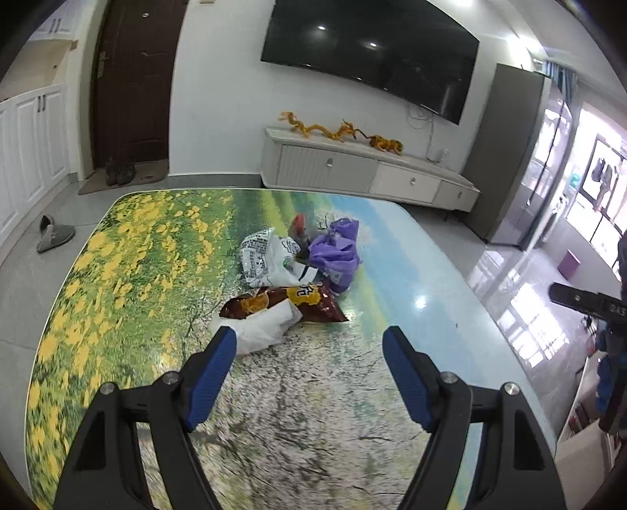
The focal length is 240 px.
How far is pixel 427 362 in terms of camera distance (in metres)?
0.08

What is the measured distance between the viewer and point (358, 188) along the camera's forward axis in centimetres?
139.5

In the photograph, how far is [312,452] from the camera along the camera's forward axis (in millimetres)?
135

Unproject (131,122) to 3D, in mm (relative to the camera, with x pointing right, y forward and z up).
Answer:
(-1494, 1314, 1185)

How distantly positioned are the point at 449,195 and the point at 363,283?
1.79 m

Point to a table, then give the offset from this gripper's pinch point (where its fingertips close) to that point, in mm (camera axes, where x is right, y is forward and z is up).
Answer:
(117, 283), offset (-214, 73, 14)

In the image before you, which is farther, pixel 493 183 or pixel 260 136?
pixel 493 183

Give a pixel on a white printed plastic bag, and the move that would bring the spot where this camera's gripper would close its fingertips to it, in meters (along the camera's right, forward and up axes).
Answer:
(266, 258), offset (-0.045, 0.115, 0.041)

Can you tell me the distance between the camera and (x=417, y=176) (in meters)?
1.44

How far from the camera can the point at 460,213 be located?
6.452ft

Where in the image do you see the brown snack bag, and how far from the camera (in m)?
[327, 307], 0.213 m

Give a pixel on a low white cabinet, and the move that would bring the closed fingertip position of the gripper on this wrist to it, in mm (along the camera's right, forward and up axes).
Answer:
(364, 172), offset (317, 1195, 577)

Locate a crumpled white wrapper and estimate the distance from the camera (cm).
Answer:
(262, 327), 17.9 cm

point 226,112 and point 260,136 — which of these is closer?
point 226,112

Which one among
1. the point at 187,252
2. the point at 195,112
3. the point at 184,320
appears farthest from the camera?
the point at 195,112

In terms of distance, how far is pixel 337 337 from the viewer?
0.22 metres

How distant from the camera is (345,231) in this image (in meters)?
0.28

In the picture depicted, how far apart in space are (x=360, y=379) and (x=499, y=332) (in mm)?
246

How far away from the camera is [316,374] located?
0.612 feet

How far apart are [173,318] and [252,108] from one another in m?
1.37

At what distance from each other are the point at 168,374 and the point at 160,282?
7.45 inches

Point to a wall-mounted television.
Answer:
(372, 51)

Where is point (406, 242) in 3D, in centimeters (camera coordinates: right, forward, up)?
(16.5, 38.8, 3.8)
